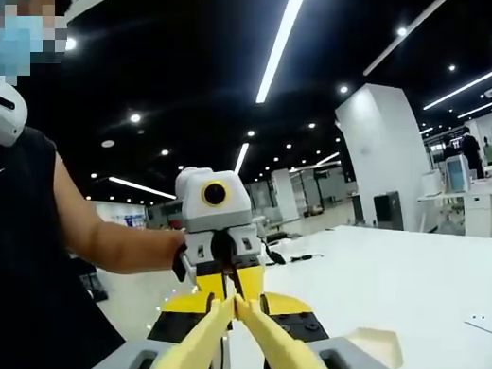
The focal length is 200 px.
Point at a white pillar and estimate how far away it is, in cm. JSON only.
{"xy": [281, 177], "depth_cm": 580.8}
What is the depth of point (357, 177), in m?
3.07
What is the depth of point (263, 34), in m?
1.53
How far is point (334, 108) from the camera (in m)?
3.17
